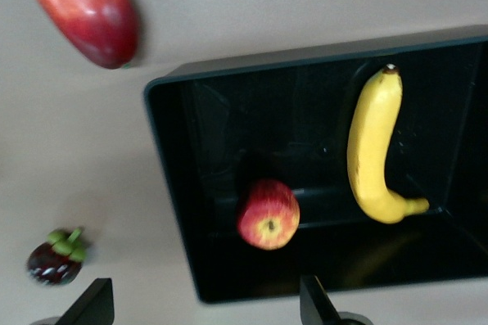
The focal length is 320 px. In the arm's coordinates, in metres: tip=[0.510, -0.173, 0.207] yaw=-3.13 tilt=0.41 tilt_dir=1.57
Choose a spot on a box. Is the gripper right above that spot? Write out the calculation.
Box: at (239, 119)
Spot straight below the gripper: (218, 130)
Gap right in the image ≈ 0.022 m
Gap up in the image ≈ 0.012 m
Image right, in the arm's axes = (cos(yaw), sin(yaw)) = (cos(-3.13), sin(-3.13)) = (-1.000, -0.012)
Image up, in the arm's axes = (-sin(yaw), cos(yaw)) = (0.012, -1.000)
Move = gap right · image right + gap up · image up = 0.022 · (-1.000, -0.012) + 0.012 · (0.012, -1.000) = (-0.022, -0.012) m
Goal = tip + move = (0.510, -0.173) + (-0.022, -0.012) = (0.488, -0.185) m
Distance to move = √((-0.022)² + (-0.012)²) = 0.025 m
Lined up (within 0.02 m)? 0.025 ≥ 0.02, so no
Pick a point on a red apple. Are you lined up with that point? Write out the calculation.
Red apple: at (268, 213)
Spot straight below the gripper: (218, 130)
Gap right in the image ≈ 0.050 m
Gap up in the image ≈ -0.065 m
Image right, in the arm's axes = (cos(yaw), sin(yaw)) = (cos(-3.13), sin(-3.13)) = (-1.000, -0.012)
Image up, in the arm's axes = (-sin(yaw), cos(yaw)) = (0.012, -1.000)
Move = gap right · image right + gap up · image up = 0.050 · (-1.000, -0.012) + (-0.065) · (0.012, -1.000) = (-0.051, 0.064) m
Goal = tip + move = (0.510, -0.173) + (-0.051, 0.064) = (0.459, -0.109) m
Distance to move = √((-0.051)² + 0.064²) = 0.082 m
Lined up (within 0.02 m)? 0.082 ≥ 0.02, so no
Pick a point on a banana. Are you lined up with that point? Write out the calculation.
Banana: at (383, 205)
Spot straight below the gripper: (218, 130)
Gap right in the image ≈ 0.182 m
Gap up in the image ≈ -0.078 m
Image right, in the arm's axes = (cos(yaw), sin(yaw)) = (cos(-3.13), sin(-3.13)) = (-1.000, -0.012)
Image up, in the arm's axes = (-sin(yaw), cos(yaw)) = (0.012, -1.000)
Move = gap right · image right + gap up · image up = 0.182 · (-1.000, -0.012) + (-0.078) · (0.012, -1.000) = (-0.183, 0.076) m
Goal = tip + move = (0.510, -0.173) + (-0.183, 0.076) = (0.327, -0.097) m
Distance to move = √((-0.183)² + 0.076²) = 0.198 m
Lined up (within 0.02 m)? 0.198 ≥ 0.02, so no
